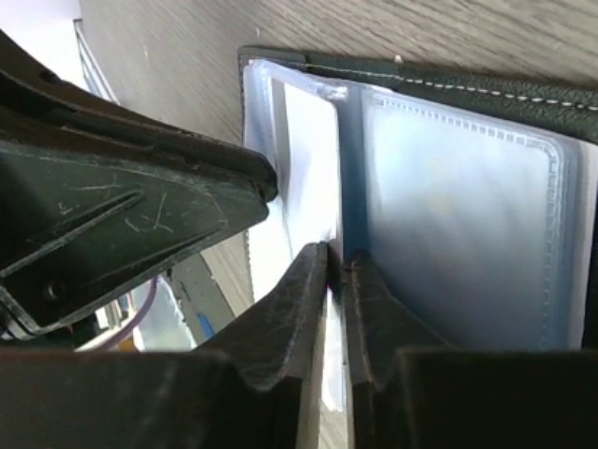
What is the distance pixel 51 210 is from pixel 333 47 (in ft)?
0.31

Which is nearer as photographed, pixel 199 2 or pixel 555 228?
pixel 555 228

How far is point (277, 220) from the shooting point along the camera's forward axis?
191 millimetres

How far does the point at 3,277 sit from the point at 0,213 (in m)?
0.02

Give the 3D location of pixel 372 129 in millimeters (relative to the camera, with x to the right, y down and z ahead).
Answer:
(17, -22, 129)

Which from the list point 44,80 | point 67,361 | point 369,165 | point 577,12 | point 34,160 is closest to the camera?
point 67,361

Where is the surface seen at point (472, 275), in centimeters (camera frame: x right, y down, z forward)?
(3.4, 1.0, 10.8)

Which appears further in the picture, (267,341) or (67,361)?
(267,341)

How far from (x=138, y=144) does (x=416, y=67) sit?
3.80 inches

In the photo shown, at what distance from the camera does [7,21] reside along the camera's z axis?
0.66 m

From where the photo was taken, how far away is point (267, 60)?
17.3cm

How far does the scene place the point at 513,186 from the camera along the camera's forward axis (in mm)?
93

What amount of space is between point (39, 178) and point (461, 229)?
121mm

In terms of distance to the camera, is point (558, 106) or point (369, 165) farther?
point (369, 165)

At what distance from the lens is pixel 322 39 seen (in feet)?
0.48

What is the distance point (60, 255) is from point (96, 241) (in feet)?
0.04

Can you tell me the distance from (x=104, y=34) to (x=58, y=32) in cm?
23.0

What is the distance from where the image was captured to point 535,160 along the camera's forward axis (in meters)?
0.09

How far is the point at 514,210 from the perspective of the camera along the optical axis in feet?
0.31

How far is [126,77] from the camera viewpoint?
447 millimetres

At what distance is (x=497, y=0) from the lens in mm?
89

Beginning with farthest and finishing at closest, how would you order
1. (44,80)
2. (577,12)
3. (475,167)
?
(44,80) > (475,167) > (577,12)

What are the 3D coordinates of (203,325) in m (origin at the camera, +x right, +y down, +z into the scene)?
(-0.064, 0.068, 0.396)
